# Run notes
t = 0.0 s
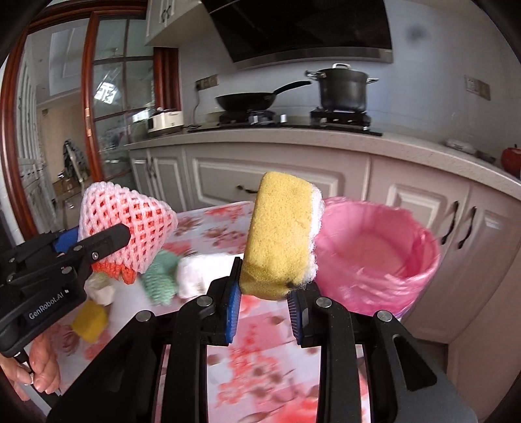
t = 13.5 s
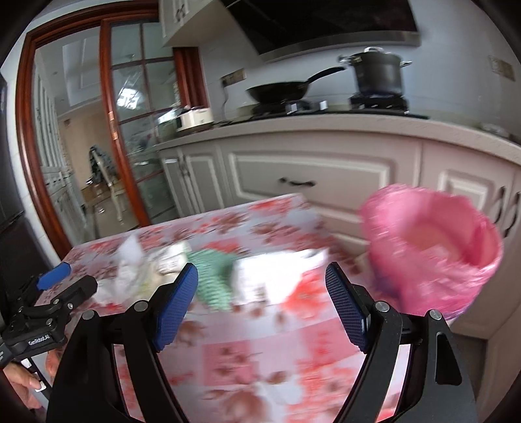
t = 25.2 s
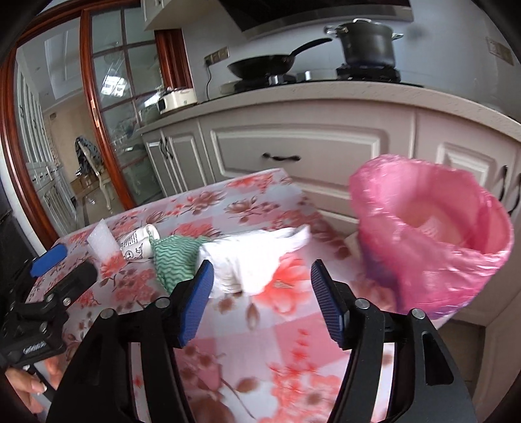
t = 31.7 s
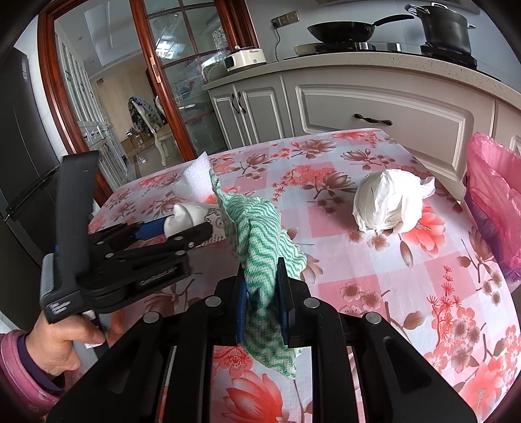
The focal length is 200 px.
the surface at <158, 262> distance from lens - 12.3 cm
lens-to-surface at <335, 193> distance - 26.1 cm
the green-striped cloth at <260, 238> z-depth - 10.6 cm
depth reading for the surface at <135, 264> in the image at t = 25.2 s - 27.2 cm
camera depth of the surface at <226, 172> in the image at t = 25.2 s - 79.1 cm
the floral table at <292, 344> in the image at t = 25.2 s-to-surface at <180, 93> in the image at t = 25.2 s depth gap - 95.8 cm
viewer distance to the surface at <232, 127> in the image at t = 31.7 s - 121.2 cm
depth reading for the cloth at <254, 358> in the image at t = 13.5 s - 17.5 cm
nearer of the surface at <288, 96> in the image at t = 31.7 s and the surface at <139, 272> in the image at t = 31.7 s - The surface at <139, 272> in the image at t = 31.7 s
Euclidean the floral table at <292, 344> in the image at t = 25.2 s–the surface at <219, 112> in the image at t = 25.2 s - 68.6 cm
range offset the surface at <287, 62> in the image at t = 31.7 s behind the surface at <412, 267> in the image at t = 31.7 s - 40.8 cm
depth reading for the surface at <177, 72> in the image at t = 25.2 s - 127.6 cm
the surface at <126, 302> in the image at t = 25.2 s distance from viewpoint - 20.9 cm
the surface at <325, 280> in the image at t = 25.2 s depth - 9.5 cm
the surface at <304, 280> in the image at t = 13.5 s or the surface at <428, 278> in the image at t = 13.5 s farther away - The surface at <304, 280> in the image at t = 13.5 s
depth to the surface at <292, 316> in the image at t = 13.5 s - 21.9 cm
